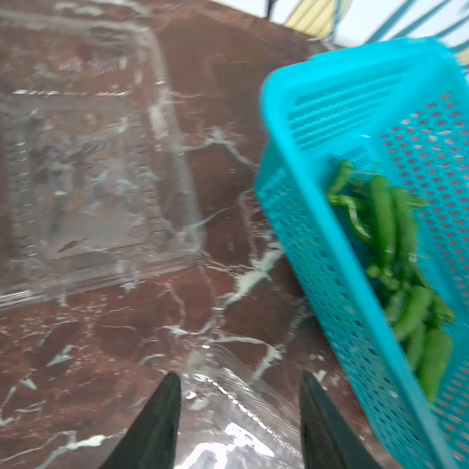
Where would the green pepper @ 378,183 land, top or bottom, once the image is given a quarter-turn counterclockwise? top
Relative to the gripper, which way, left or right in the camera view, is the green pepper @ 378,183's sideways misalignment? right
